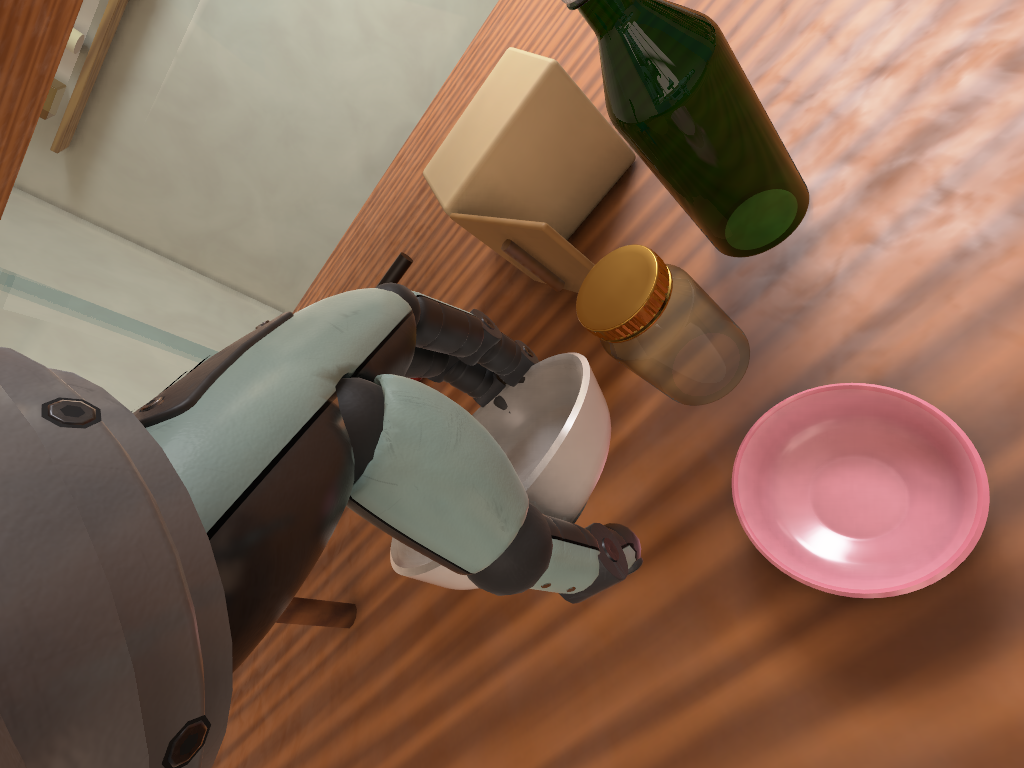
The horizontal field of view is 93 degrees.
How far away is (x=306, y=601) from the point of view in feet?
1.665

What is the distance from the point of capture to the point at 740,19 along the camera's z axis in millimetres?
453

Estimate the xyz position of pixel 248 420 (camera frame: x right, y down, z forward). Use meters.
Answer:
(-0.034, 0.005, 0.062)

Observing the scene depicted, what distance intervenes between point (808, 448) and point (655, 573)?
0.120 metres

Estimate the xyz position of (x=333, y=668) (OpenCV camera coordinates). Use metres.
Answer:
(-0.196, 0.312, 0.528)

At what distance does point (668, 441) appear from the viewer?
1.107 feet

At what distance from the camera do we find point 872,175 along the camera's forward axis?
30.5 centimetres

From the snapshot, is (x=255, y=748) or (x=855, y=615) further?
(x=255, y=748)

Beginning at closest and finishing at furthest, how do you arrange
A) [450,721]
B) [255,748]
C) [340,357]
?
[340,357]
[450,721]
[255,748]

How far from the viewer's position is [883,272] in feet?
0.914

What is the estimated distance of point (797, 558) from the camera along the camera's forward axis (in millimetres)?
238

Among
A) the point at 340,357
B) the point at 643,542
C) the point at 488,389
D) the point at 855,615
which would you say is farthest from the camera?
the point at 643,542

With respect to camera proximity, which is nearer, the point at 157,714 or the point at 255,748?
the point at 157,714

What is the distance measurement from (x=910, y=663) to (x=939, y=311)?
172 mm

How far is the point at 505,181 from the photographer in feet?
1.494

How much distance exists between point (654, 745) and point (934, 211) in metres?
0.339

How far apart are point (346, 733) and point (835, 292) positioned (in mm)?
562

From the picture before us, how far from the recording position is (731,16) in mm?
464

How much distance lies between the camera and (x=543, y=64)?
1.363ft

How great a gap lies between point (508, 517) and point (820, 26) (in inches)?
19.31

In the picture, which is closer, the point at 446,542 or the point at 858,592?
the point at 446,542

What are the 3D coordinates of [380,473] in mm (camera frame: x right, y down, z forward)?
(-21, 14, 75)

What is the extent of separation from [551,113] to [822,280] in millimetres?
271
